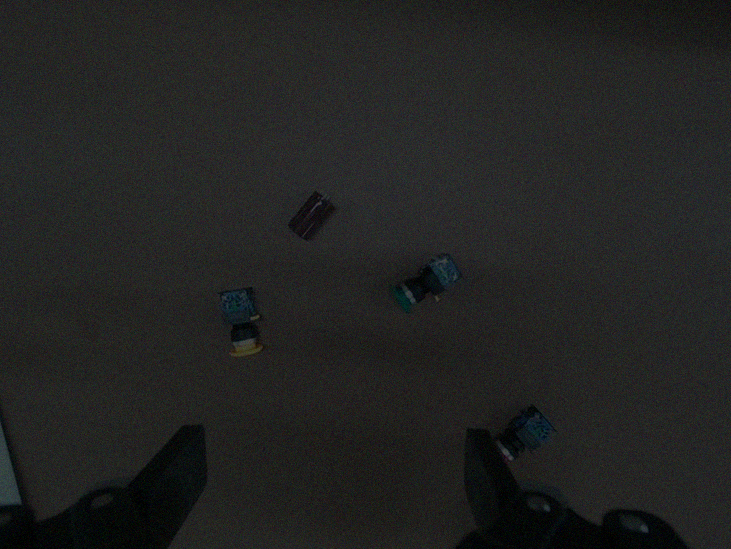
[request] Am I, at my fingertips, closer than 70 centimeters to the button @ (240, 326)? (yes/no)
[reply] yes
